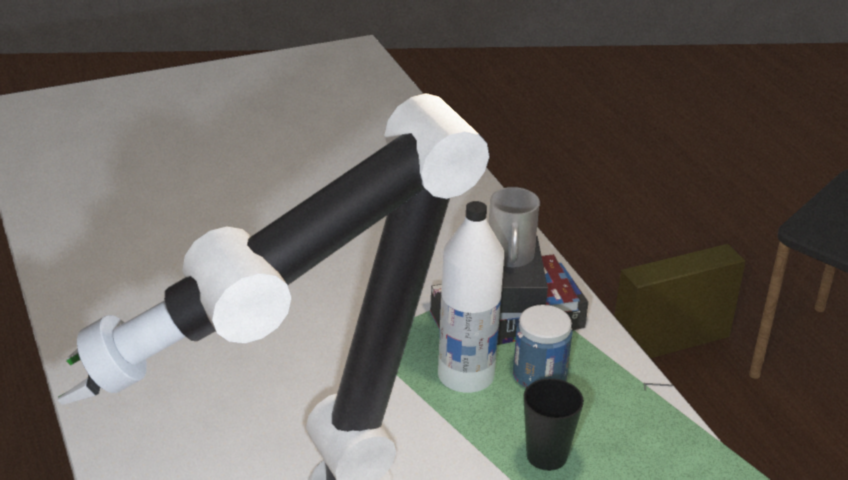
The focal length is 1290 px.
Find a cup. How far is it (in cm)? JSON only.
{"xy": [550, 432], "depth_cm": 177.8}
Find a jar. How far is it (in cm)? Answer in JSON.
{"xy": [542, 345], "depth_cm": 191.3}
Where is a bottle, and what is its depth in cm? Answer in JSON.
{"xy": [470, 303], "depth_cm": 186.4}
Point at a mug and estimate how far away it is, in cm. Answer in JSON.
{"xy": [515, 224], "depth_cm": 195.9}
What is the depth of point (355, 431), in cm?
166.8
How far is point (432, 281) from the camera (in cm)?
219.0
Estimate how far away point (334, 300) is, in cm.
214.0
